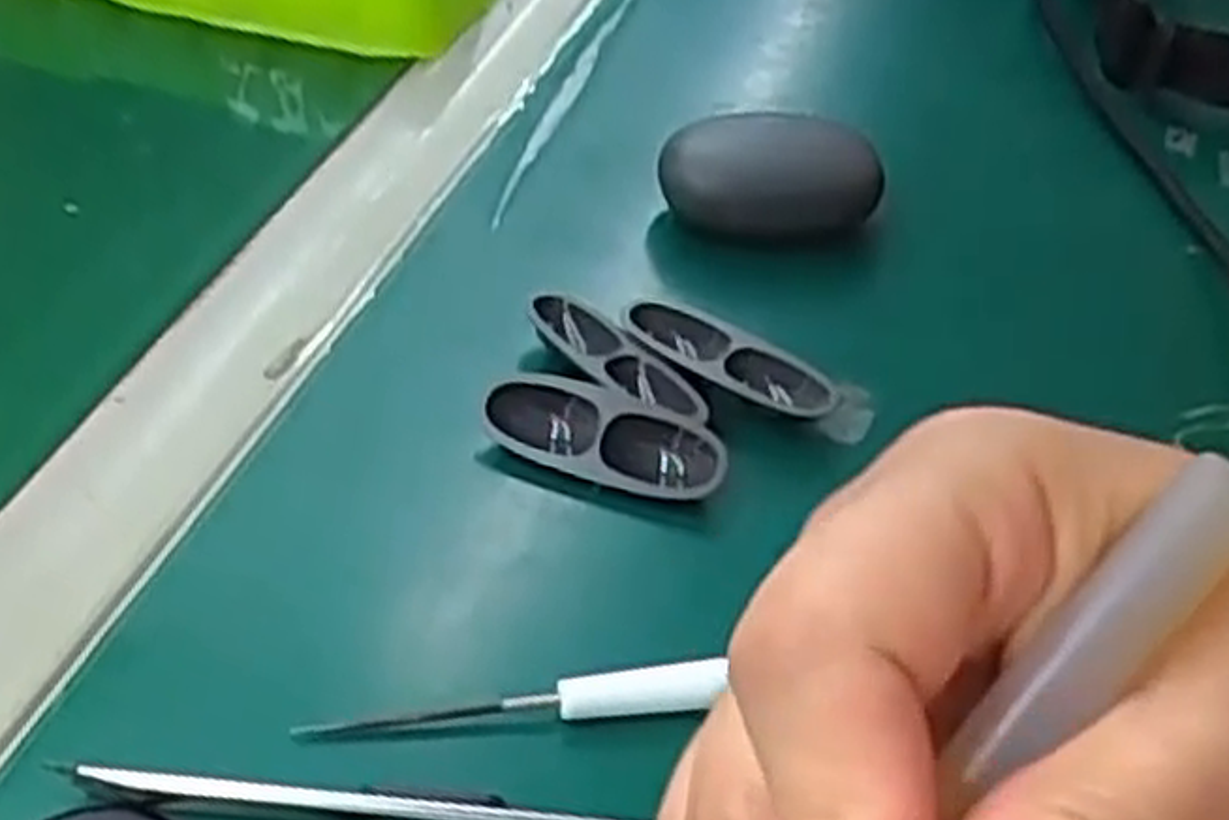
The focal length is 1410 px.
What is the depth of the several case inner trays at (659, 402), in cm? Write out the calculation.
Edge pixels: (529, 311), (845, 405)
True span ~ 8.7 cm
Span in the image = sqrt((845 - 529)**2 + (405 - 311)**2) = 330 px
Distance = focal length * true span / span in the image = 1410 * 8.7 / 330 = 37.2 cm
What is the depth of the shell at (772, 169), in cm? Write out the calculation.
Edge pixels: (657, 176), (885, 176)
True span ~ 7.0 cm
Span in the image = 885 - 657 = 228 px
Distance = focal length * true span / span in the image = 1410 * 7.0 / 228 = 43.3 cm
